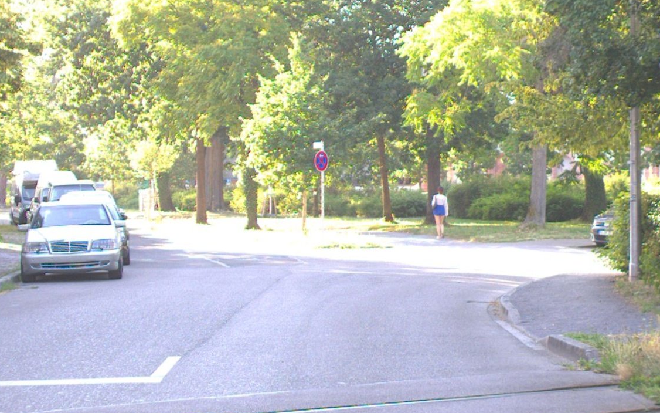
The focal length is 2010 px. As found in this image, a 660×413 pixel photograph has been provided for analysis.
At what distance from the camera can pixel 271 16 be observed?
76.1m

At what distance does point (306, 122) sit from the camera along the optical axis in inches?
2553

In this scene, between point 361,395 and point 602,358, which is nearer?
point 361,395

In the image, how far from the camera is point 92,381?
15547mm

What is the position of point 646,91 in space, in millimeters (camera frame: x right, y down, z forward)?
(4400, -1579, 27752)

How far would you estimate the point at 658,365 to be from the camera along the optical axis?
16.2 m

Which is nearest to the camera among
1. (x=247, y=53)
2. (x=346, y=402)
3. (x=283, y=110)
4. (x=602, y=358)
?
(x=346, y=402)

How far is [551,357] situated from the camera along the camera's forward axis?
59.3 feet

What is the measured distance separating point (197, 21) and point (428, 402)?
6524cm

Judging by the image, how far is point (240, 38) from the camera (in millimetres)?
74736

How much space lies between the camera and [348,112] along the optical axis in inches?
2985

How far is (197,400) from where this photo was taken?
14.1 m

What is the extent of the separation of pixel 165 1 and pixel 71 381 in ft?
211

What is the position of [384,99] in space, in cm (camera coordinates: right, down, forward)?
(203, -394, 7457)

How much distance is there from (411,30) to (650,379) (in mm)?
61361

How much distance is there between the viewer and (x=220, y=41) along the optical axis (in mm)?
75300

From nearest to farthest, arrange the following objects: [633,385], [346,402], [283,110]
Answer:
[346,402] → [633,385] → [283,110]

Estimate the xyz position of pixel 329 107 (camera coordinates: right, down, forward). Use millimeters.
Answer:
(-22, -3222, 65970)

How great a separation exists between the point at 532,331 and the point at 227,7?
57715 millimetres

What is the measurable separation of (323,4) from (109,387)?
205 feet

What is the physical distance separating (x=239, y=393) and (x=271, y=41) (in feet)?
206

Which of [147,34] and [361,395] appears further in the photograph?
[147,34]

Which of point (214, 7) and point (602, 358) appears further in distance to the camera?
point (214, 7)
